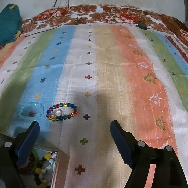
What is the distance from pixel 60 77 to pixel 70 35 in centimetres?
30.1

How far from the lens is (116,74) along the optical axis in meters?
0.305

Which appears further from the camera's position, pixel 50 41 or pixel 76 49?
pixel 50 41

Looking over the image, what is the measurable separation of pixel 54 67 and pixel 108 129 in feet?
0.831

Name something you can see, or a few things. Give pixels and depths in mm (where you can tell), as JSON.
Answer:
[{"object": "multicoloured bead bracelet", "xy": [63, 112]}, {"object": "small metal box", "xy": [59, 178], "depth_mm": 118}, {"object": "light blue bead bracelet", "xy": [31, 111]}]

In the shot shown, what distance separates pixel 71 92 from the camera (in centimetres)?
27.0

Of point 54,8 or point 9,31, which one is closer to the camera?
point 9,31

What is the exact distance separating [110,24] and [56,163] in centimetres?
71.4

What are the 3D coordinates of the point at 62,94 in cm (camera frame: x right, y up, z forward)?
(-8.0, -0.1, 26.8)

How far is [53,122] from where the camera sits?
0.225 metres

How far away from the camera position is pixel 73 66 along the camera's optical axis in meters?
0.327

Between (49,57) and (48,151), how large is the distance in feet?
1.075

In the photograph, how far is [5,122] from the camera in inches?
8.24

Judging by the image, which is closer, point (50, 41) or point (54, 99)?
point (54, 99)

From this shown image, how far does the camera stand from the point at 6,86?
11.30 inches

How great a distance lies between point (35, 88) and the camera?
0.285 metres

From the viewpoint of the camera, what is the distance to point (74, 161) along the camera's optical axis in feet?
0.563

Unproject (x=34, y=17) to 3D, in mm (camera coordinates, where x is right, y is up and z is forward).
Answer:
(-497, 704, 677)
